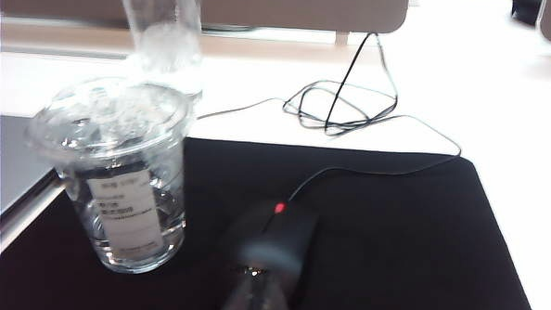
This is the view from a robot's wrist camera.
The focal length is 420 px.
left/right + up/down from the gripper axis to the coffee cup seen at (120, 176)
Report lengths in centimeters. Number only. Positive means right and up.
(-9.7, -6.9)

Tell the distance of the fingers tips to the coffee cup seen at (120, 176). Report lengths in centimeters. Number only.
17.3

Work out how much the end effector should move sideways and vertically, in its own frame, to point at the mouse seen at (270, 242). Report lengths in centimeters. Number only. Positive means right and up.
(-1.4, -12.7)

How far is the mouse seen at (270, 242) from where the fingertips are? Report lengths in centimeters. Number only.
18.3

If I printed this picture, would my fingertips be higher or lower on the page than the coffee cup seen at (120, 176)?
lower

